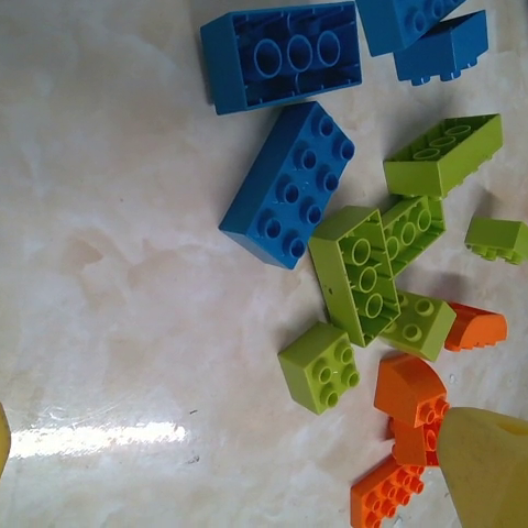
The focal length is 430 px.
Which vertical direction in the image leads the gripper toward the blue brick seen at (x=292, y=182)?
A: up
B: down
A
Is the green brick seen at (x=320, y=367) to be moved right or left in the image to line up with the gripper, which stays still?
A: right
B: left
B
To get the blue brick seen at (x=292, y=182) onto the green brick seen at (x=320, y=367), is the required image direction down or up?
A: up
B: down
B
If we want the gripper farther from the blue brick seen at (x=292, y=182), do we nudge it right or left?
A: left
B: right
A
